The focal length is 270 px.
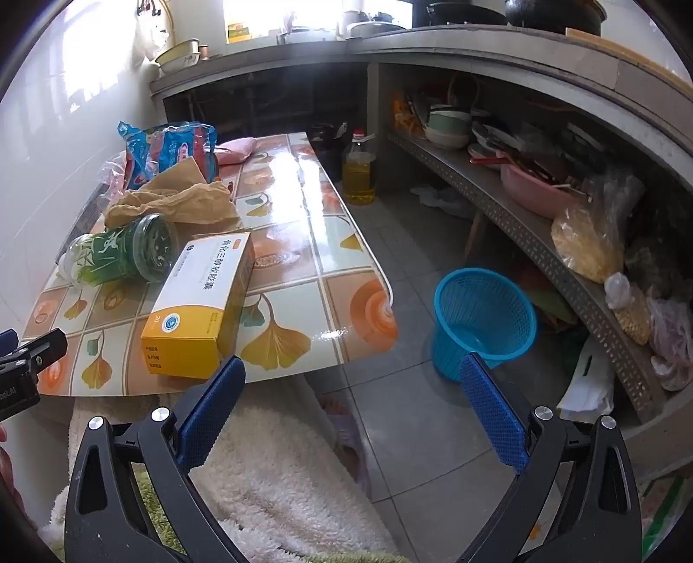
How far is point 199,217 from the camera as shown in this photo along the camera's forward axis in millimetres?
261

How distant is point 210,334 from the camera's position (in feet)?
0.500

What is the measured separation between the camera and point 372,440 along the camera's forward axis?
543 mm

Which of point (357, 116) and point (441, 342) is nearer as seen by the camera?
point (441, 342)

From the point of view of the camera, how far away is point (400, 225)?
1101 mm

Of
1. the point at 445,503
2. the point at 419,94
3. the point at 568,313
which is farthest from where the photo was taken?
the point at 419,94

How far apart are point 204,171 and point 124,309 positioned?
21.8 centimetres

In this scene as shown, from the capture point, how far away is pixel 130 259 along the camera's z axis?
0.612 ft

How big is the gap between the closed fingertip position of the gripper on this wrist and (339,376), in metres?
0.560

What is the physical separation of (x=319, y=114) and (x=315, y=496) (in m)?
1.686

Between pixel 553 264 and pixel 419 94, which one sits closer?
pixel 553 264

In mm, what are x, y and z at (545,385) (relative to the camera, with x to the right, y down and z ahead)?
(569, 294, 595)

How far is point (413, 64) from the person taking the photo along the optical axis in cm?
61.2

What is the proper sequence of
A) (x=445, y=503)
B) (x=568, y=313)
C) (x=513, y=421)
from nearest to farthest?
(x=513, y=421) → (x=445, y=503) → (x=568, y=313)

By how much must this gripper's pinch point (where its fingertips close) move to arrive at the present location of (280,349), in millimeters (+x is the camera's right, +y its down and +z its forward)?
(-54, 10, 59)

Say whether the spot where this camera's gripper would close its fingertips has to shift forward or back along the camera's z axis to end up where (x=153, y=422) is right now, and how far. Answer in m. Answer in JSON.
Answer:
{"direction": "back", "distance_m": 0.072}

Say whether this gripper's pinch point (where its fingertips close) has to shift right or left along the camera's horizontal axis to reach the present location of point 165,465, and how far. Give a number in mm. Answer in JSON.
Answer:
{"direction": "left", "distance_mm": 49}

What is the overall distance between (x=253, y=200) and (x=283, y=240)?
0.114 meters

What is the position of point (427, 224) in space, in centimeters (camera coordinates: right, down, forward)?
(32.5, -26.8, 110.9)

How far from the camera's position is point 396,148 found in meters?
1.100

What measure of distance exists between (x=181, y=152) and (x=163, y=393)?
1.009 feet

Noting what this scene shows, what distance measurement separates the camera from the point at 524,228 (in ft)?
1.647

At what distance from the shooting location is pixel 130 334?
0.188m

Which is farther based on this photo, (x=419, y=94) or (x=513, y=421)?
(x=419, y=94)

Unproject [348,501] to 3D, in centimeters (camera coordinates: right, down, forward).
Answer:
(-0.3, 17.7, 16.6)

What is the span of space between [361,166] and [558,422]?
119.8 cm

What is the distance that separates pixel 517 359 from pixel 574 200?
0.477 meters
